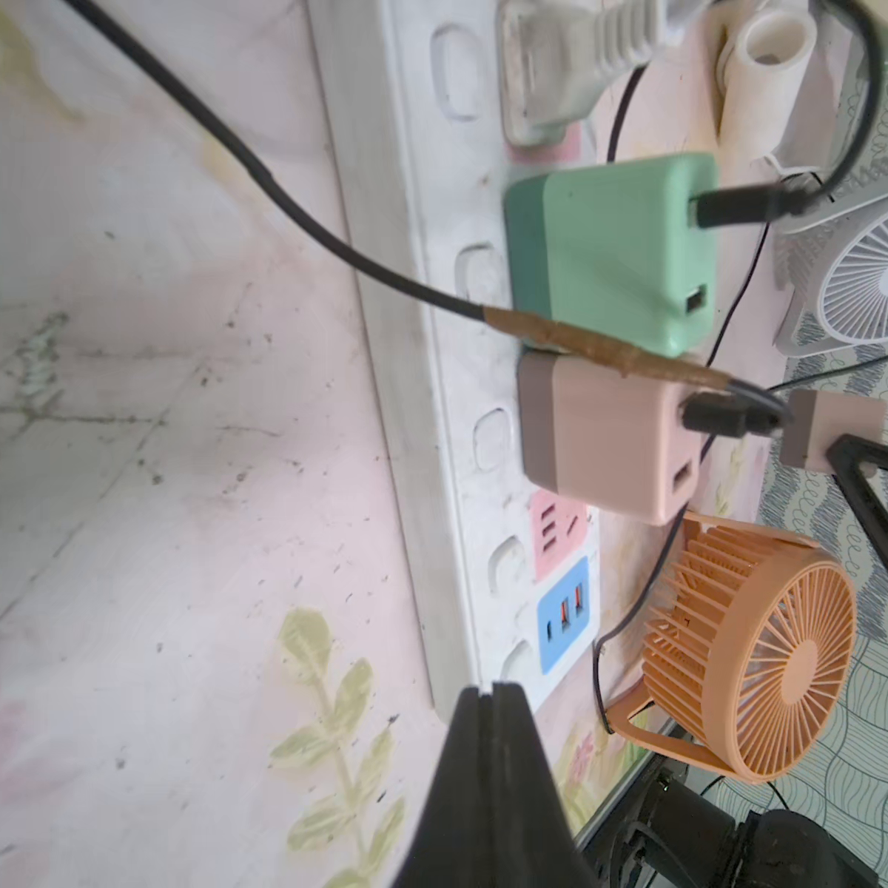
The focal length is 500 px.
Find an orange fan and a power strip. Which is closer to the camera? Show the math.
Orange fan: pixel (748, 645), depth: about 26.0 cm
Power strip: pixel (408, 57), depth: about 10.1 cm
Comparison: 10.1 < 26.0
Closer: power strip
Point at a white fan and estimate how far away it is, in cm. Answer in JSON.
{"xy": [886, 254], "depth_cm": 36.9}
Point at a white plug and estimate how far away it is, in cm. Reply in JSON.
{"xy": [570, 47], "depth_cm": 10.9}
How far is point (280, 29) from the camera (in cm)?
10.7
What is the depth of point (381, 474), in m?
0.151
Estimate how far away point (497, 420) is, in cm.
14.4
